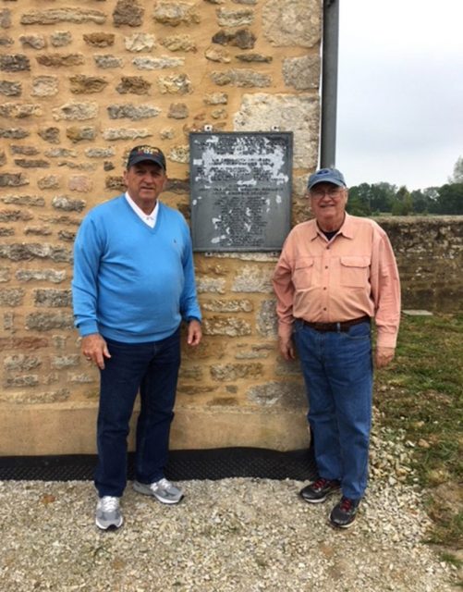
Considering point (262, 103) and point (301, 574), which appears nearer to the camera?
point (301, 574)

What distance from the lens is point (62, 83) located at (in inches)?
121

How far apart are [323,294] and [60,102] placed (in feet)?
6.52

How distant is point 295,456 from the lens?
11.6 ft

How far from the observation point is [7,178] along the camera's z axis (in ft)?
10.4

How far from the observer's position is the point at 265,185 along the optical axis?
3225mm

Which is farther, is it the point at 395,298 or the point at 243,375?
the point at 243,375

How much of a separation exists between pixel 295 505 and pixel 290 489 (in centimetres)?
16

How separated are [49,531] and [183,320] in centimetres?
145

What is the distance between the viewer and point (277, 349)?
3.42m

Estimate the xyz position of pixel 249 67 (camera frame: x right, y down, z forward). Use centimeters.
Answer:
(11, -141, 312)

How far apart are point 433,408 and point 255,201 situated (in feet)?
8.87

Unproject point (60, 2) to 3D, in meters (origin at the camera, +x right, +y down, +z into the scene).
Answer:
(-1.02, -1.76, 3.01)

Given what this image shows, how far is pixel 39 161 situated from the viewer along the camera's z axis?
315 centimetres

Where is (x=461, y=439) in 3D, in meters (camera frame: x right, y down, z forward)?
(1.81, 1.13, 3.97)

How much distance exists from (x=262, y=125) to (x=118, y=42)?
3.30 ft

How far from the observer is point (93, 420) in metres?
3.45

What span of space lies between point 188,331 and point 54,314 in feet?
2.96

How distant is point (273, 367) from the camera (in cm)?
345

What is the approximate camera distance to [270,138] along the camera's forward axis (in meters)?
3.18

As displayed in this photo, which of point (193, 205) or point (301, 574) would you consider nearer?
point (301, 574)
